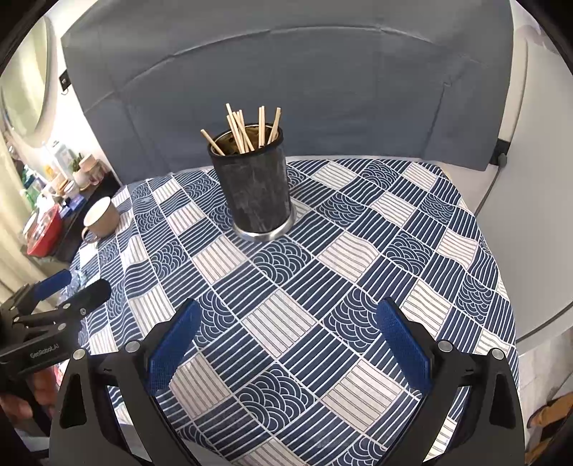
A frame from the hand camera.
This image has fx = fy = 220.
Input: In terms of distance from the camera, does point <328, 172> exceed point <265, 102>?
[a] No
[b] Yes
Output: [b] Yes
Input: Which would the camera see as farther away: point <290, 308> or point <165, 83>?
[a] point <165, 83>
[b] point <290, 308>
Output: [a] point <165, 83>
Input: whether point <348, 334> is farther from the viewer than point <150, 80>
[a] Yes
[b] No
Output: [b] No
Input: Point <250, 387> to point <290, 308>, how far?
[a] 12.2 centimetres
[b] 25.8 centimetres
[c] 5.8 centimetres
Output: [a] 12.2 centimetres
